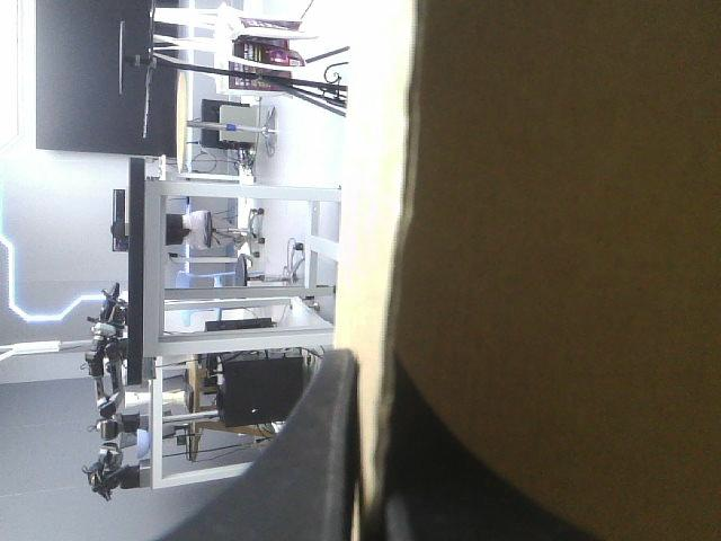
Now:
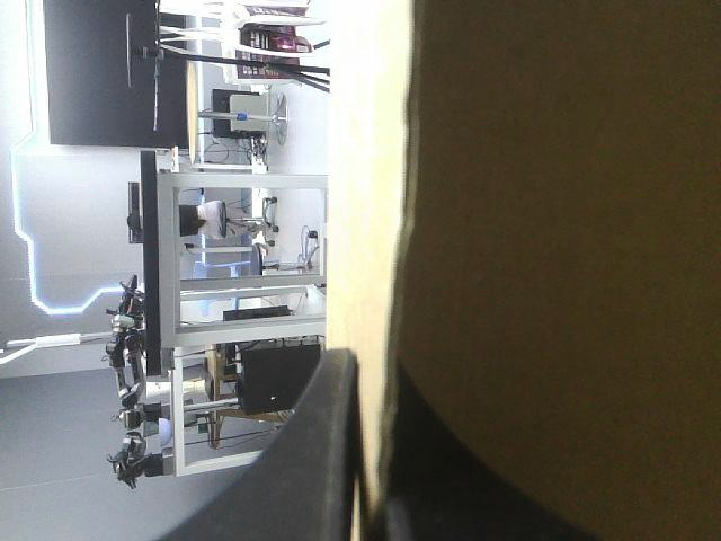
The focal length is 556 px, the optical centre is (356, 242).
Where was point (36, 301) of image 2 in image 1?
[14, 307]
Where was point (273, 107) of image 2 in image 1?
[263, 119]
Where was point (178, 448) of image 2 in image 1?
[156, 459]
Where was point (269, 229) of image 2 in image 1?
[255, 240]
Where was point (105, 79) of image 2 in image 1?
[94, 85]
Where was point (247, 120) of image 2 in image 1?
[236, 130]
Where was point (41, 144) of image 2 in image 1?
[26, 149]
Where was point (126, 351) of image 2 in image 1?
[106, 359]
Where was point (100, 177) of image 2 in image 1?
[86, 183]
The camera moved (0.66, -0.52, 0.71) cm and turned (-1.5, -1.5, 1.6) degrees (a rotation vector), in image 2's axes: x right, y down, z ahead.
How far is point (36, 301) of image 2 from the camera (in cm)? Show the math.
Same point in image 1: (14, 307)
Lens distortion: small
Corrected for the turn = (14, 307) rotated by (1.5, 1.5, -1.6) degrees = (36, 301)
Shift in x = 36 - 36 = 0 px, too small to triangulate
Depth by eye ~ 398.6 cm
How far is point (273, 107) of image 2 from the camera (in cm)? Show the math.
Same point in image 1: (263, 119)
Lens distortion: small
Corrected for the turn = (263, 119) rotated by (1.5, 1.5, -1.6) degrees = (274, 107)
Shift in x = 274 - 273 = 1 px, too small to triangulate
Depth by eye ~ 484.0 cm
